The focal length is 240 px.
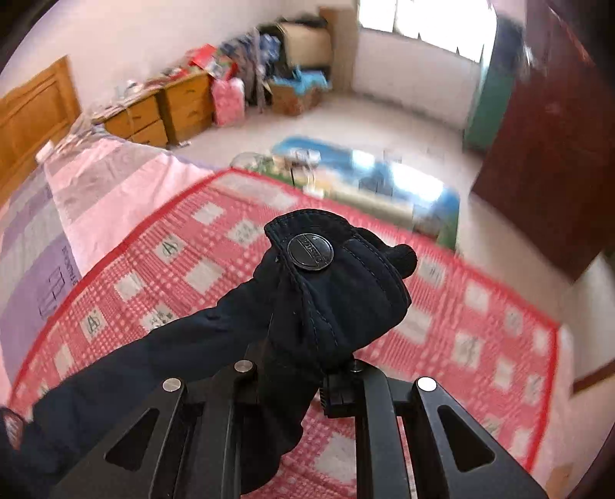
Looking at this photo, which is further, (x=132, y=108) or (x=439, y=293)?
(x=132, y=108)

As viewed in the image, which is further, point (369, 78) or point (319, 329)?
point (369, 78)

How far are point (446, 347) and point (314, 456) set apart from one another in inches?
6.64

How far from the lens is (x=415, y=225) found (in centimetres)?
42.9

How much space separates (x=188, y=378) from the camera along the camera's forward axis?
0.16 metres

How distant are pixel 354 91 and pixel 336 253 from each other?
298.3cm

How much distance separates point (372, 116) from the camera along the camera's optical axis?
72.35 inches

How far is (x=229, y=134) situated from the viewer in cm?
149.9

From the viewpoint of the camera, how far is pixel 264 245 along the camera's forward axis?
28.6 centimetres

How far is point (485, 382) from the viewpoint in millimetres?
174

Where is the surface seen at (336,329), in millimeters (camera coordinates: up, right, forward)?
(-25, 12, 83)

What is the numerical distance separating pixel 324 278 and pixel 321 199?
27.8 centimetres

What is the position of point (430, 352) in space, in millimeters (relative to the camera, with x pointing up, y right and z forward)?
(-94, 130, 202)

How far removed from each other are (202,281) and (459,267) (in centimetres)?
32.6

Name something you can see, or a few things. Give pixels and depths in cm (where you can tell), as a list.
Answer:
- red checked bedspread (480,326): 21.6 cm
- dark wardrobe (554,146)
- round metal snap (310,251): 9.6 cm

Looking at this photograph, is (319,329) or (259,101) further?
(259,101)

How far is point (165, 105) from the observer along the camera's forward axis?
1104mm

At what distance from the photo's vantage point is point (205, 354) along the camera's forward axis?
0.558 ft
